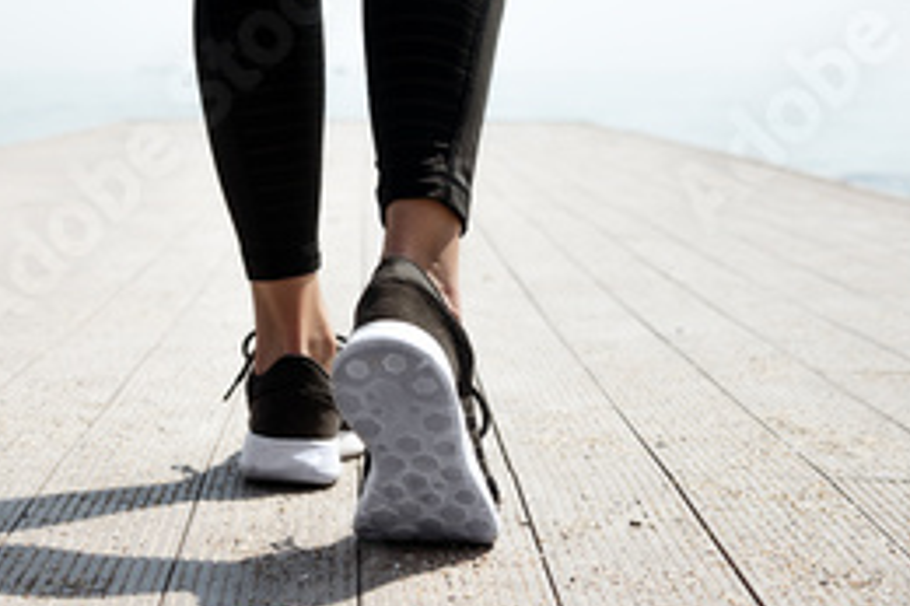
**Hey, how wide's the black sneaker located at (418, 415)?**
88mm.

